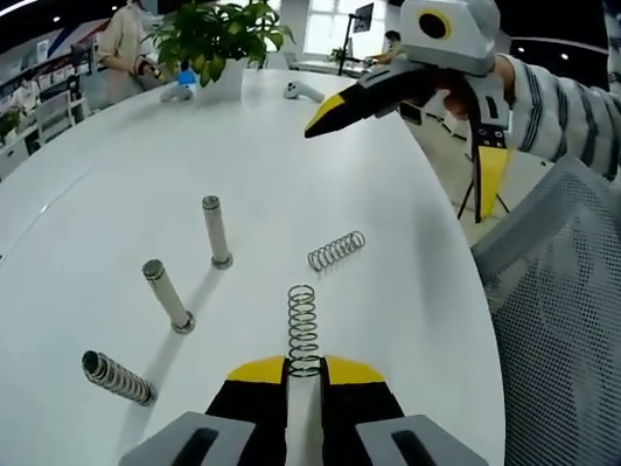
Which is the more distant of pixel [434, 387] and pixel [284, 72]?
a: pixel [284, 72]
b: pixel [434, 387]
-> a
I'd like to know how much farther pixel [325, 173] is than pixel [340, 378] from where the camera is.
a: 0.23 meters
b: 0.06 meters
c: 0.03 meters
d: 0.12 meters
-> a
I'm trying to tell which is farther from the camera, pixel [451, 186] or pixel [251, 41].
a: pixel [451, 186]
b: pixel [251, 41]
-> a
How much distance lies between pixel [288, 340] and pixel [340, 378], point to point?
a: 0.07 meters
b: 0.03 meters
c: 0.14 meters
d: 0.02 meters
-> a
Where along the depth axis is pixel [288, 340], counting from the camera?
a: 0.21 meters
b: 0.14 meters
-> b
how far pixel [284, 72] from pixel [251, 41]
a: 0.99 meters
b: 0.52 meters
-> a
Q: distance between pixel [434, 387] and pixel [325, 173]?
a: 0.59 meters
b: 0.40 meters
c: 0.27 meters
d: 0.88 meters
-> c
